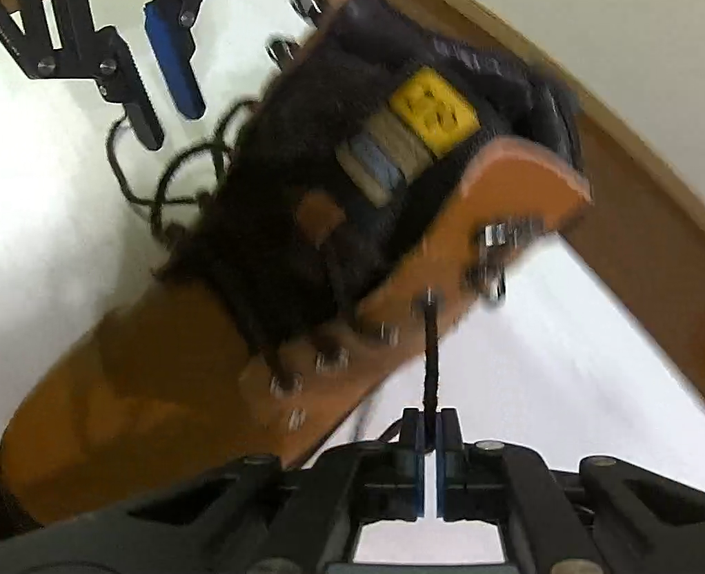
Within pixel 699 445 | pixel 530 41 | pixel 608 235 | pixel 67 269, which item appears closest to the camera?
pixel 67 269

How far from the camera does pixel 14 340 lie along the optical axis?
0.676ft

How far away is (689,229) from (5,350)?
1.763 metres

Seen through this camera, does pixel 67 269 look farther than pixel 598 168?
No

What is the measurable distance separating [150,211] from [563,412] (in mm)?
251

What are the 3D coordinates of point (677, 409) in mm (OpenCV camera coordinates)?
(212, 81, 282)

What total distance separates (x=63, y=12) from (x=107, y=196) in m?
0.128

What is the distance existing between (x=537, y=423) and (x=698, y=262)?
1.491 meters

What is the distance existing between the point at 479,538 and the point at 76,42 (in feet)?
0.889

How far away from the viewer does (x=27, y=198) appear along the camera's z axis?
0.792ft

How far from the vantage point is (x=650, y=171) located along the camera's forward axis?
58.06 inches

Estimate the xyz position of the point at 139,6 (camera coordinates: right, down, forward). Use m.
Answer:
(-0.173, -0.215, 0.331)

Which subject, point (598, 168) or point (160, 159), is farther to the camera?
point (598, 168)

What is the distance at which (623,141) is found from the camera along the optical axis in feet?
4.884

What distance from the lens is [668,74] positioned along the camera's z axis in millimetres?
1253

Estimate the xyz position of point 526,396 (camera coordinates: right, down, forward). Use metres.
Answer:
(0.093, 0.059, 0.260)

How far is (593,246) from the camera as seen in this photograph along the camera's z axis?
124.1cm

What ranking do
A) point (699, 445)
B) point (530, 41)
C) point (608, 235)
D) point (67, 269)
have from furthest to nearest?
point (530, 41) → point (608, 235) → point (699, 445) → point (67, 269)

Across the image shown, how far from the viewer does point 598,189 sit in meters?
1.353

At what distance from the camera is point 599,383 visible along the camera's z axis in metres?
0.275

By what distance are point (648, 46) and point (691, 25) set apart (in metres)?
0.166

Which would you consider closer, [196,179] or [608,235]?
[196,179]

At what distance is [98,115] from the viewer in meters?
0.276
